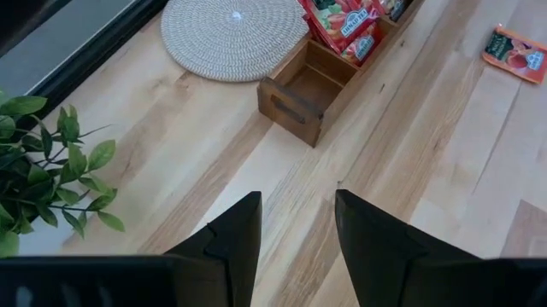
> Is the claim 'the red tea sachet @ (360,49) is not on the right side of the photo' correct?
no
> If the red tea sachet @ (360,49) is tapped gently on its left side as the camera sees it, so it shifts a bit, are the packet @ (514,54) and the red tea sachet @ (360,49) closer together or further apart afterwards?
closer together
